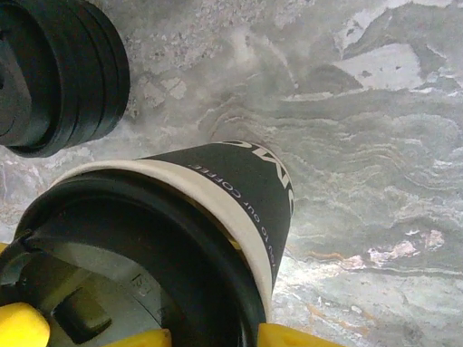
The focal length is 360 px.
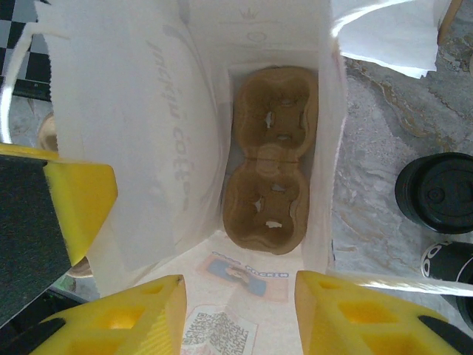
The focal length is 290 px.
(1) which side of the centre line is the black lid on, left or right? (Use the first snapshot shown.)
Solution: left
